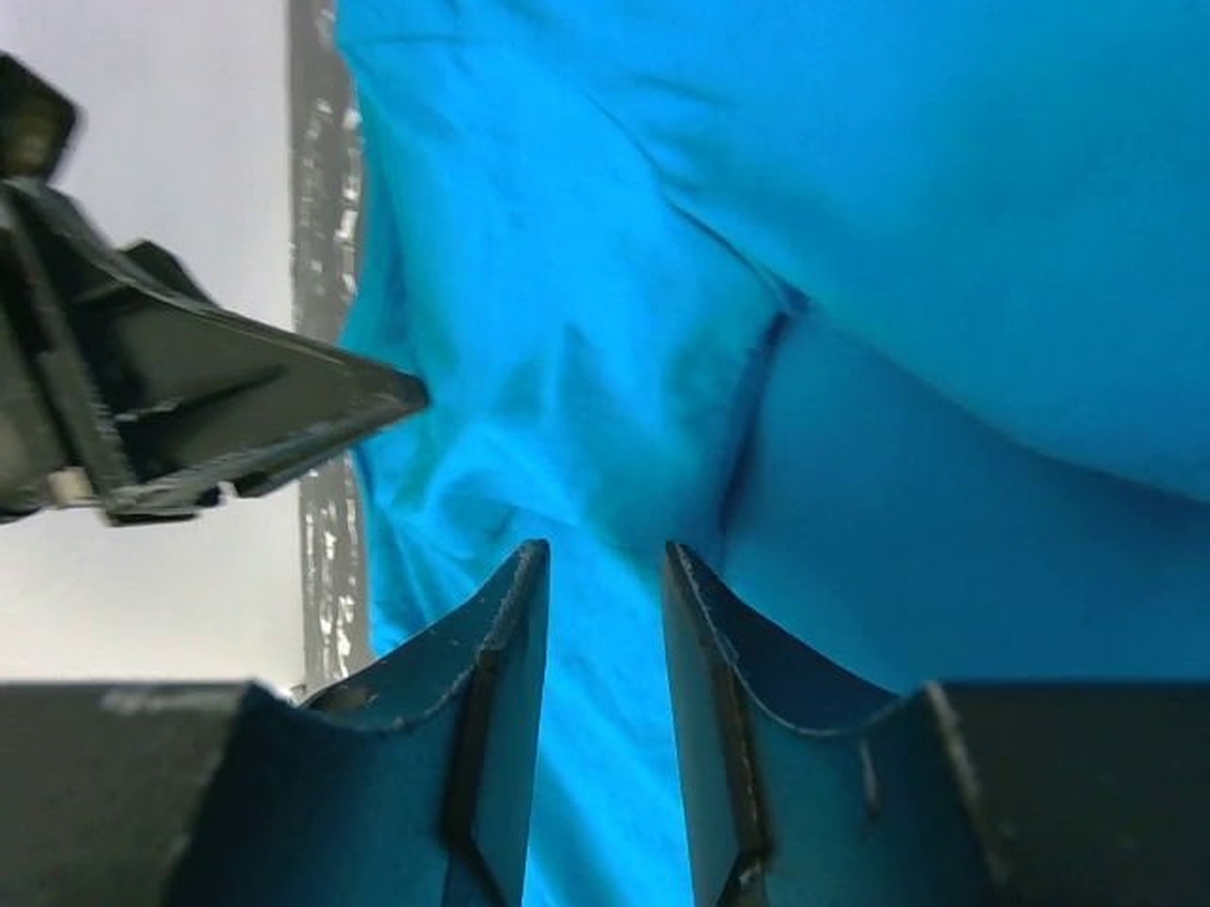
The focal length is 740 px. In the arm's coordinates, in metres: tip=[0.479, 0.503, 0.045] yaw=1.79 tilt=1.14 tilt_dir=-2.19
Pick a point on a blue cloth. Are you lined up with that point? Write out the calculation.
Blue cloth: pixel (817, 291)
Spot straight below the gripper: (626, 553)
Gap right in the image ≈ 0.046 m
Gap up in the image ≈ 0.049 m
Image right, in the arm's axes = (cos(yaw), sin(yaw)) = (cos(1.79), sin(1.79)) = (-0.217, 0.976)
Image up, in the arm's axes = (-sin(yaw), cos(yaw)) = (-0.976, -0.217)
Move = gap right × image right + gap up × image up = 0.046 × (-0.217, 0.976) + 0.049 × (-0.976, -0.217) = (-0.058, 0.034) m
Goal = tip + move = (0.479, 0.503) + (-0.058, 0.034) = (0.421, 0.537) m
Distance to move = √((-0.058)² + 0.034²) = 0.067 m
Lined up (within 0.02 m)? 0.067 ≥ 0.02, so no
